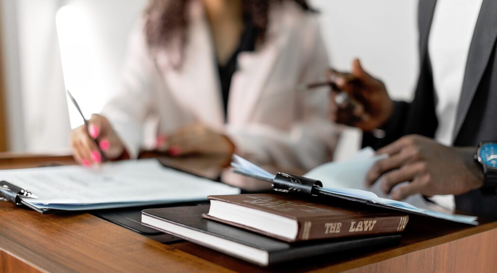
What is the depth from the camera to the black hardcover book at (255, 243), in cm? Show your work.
Edge pixels: (141, 211), (379, 247)
Physical size across the view ~ 22.4 cm
Apparent size = sqrt((379 - 141)**2 + (247 - 211)**2) = 241 px
Focal length ~ 450 px
Depth = focal length * physical size / apparent size = 450 * 22.4 / 241 = 41.8 cm
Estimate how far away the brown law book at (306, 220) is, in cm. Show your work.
Edge pixels: (209, 201), (402, 231)
Physical size across the view ~ 18.4 cm
Apparent size = sqrt((402 - 209)**2 + (231 - 201)**2) = 195 px
Depth = focal length * physical size / apparent size = 450 * 18.4 / 195 = 42.5 cm
